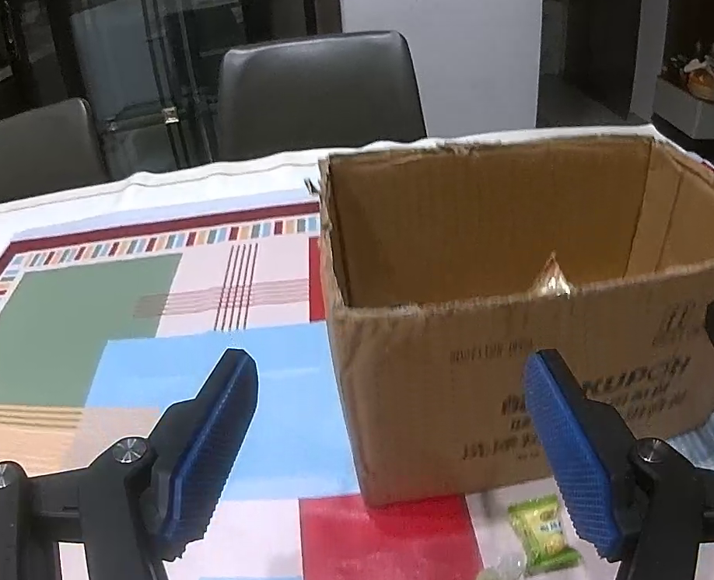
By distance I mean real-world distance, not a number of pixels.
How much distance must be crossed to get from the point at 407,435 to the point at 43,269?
1.600ft

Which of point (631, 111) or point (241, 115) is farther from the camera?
point (631, 111)

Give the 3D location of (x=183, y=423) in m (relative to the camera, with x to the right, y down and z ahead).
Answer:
(-0.036, 0.028, 0.091)

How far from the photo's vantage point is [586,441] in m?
0.082

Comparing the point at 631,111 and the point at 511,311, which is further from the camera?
the point at 631,111

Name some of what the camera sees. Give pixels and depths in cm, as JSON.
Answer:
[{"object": "cardboard box", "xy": [552, 326], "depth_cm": 16.9}, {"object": "table", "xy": [241, 490], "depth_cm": 27.4}]

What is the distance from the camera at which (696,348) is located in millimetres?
190

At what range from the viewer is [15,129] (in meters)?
0.660

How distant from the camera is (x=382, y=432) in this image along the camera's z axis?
0.664 feet

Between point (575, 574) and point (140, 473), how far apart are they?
0.238m

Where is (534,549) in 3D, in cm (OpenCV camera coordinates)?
(9.0, 14.1, 21.5)

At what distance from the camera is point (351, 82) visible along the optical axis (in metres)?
0.822

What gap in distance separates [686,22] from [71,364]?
2.785m

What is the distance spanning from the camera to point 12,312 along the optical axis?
0.423 m

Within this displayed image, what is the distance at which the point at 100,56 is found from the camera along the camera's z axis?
1.258 meters

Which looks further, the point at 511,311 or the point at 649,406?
the point at 649,406

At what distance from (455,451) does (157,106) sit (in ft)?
5.002

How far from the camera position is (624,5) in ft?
7.056
